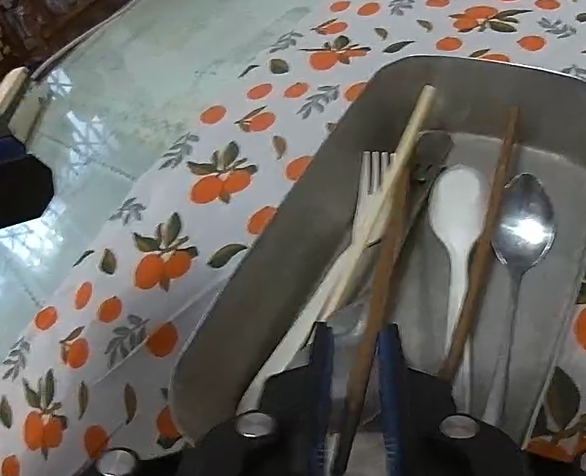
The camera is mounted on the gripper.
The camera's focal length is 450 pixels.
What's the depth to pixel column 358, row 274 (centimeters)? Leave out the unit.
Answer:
20.6
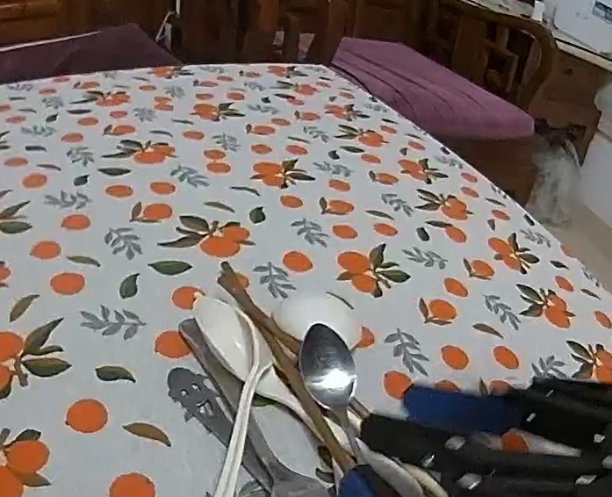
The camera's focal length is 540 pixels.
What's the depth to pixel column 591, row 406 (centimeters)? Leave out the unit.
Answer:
20.7
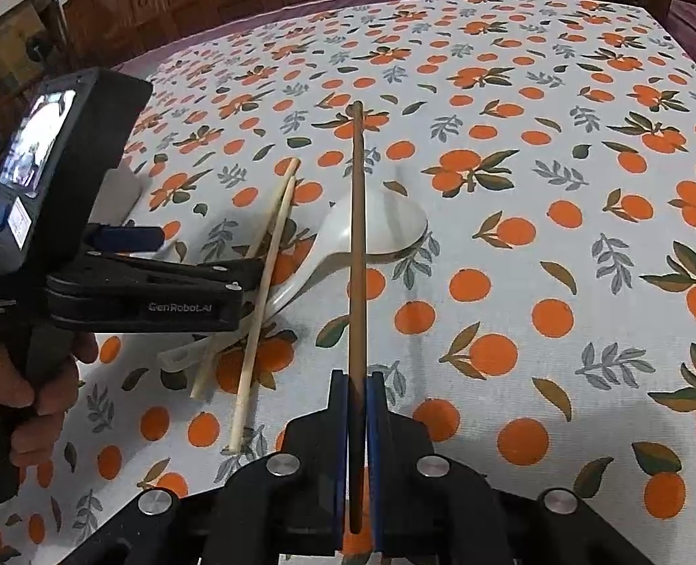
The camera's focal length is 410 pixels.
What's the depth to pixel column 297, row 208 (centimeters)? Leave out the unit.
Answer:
27.2
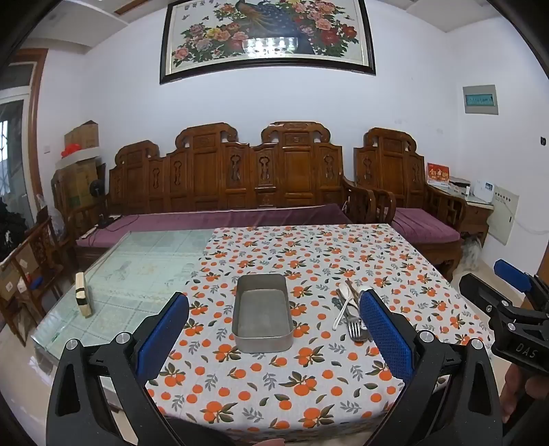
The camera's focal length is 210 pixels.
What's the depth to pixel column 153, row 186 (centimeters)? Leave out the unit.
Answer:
156.2
